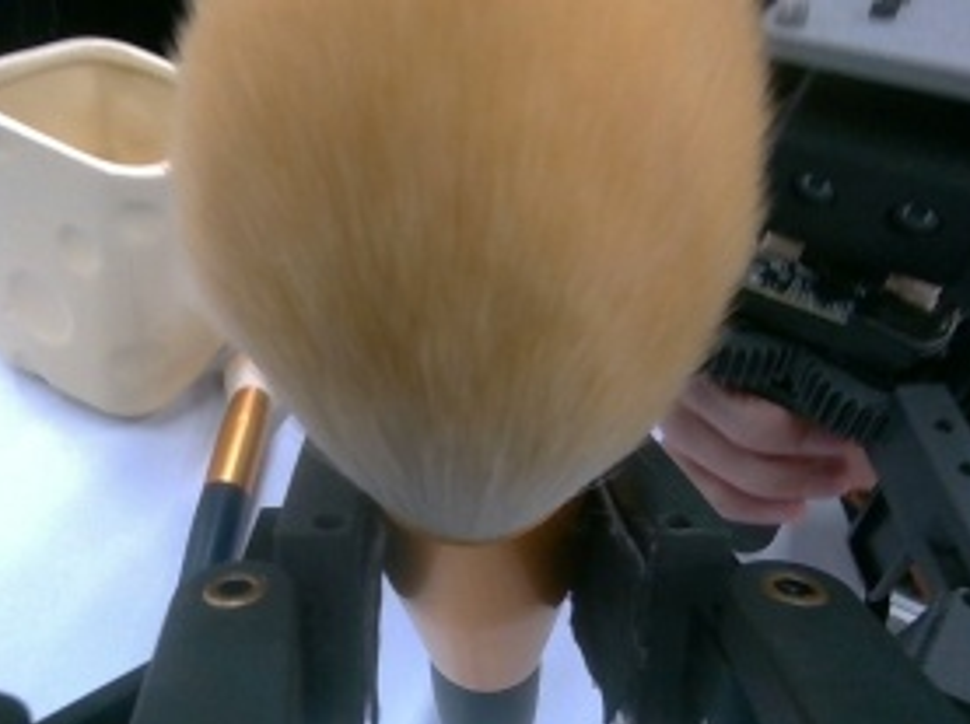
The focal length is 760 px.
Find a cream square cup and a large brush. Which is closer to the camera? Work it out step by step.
Cream square cup: at (57, 110), depth: about 27.5 cm
Large brush: at (467, 166), depth: about 4.9 cm
Comparison: 4.9 < 27.5
Answer: large brush
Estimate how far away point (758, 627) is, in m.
0.064
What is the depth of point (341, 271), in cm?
5.4
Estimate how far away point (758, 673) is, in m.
0.062
